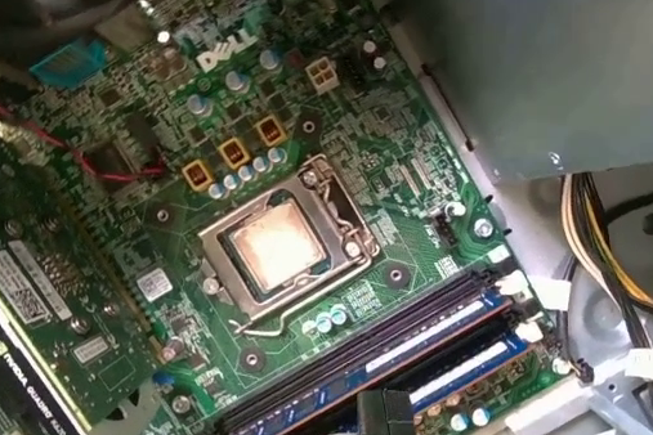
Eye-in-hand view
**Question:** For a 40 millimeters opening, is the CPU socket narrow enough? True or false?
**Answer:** false

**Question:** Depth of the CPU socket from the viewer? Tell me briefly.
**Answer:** Estimated at 219 millimeters.

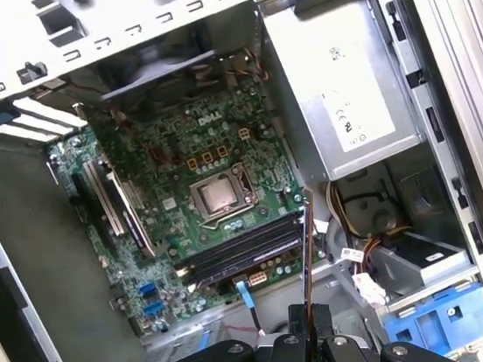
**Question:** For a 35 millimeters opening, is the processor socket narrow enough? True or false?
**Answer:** false

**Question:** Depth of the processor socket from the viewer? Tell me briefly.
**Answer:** Estimated at 394 millimeters.

